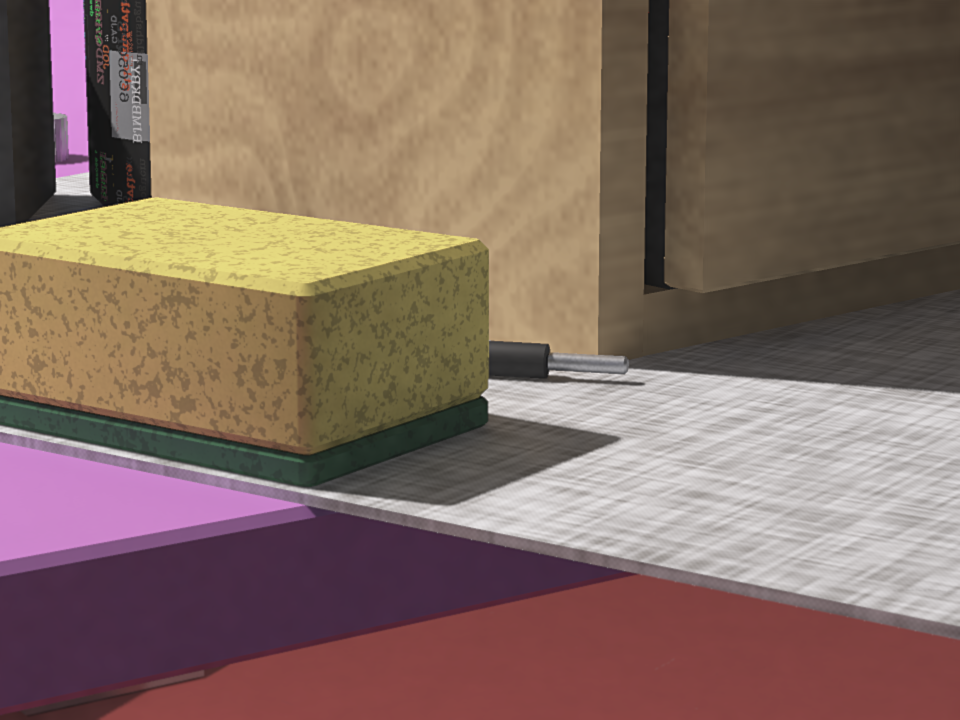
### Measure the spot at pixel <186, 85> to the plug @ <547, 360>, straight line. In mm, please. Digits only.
166

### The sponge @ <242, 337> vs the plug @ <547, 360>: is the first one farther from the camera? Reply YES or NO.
NO

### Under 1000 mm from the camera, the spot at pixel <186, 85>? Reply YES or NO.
YES

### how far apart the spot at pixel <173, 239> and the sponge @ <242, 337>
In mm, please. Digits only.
44

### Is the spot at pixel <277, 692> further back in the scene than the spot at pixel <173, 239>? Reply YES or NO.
YES

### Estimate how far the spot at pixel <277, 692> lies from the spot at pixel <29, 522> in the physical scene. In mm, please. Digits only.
2374

